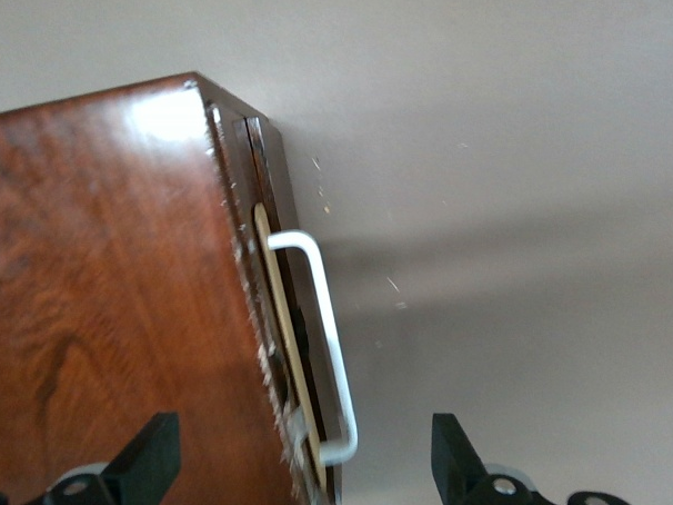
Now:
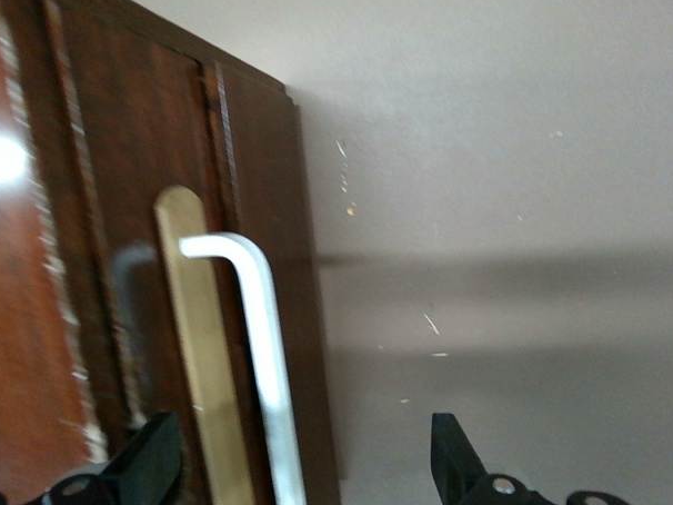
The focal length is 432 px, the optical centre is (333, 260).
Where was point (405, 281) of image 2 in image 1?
[372, 256]
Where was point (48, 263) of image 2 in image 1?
[235, 254]
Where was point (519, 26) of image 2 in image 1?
[431, 74]
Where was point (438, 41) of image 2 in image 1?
[379, 85]
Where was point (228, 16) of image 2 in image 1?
[216, 66]
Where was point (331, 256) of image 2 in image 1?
hidden
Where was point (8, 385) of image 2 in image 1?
[199, 334]
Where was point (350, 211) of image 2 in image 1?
[327, 210]
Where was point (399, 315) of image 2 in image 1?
[369, 280]
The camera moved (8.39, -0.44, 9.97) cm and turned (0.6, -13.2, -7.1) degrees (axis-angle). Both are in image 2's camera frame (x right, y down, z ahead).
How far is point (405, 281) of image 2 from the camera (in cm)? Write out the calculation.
Same point in image 1: (372, 256)
Lens distortion: small
With the camera's turn undone = (372, 256) rotated by (-0.6, 13.2, 7.1) degrees = (476, 272)
Parallax in x = 476 − 405 = 71 px
Pixels from centre = 476 − 333 = 143 px
Depth = (focal length × move right − pixels from centre × move ahead) ÷ parallax = (432 × 8.39 − 143 × 9.97) ÷ 71 = (3624.48 − 1425.71) ÷ 71 = 2198.77 ÷ 71 = 31.0 cm
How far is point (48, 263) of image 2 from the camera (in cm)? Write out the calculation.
Same point in image 1: (235, 254)
Lens distortion: small
With the camera's turn undone = (235, 254) rotated by (-0.6, 13.2, 7.1) degrees = (337, 253)
Parallax in x = 337 − 48 = 289 px
Pixels from centre = 337 − 333 = 4 px
Depth = (focal length × move right − pixels from centre × move ahead) ÷ parallax = (432 × 8.39 − 4 × 9.97) ÷ 289 = (3624.48 − 39.88) ÷ 289 = 3584.6 ÷ 289 = 12.4 cm
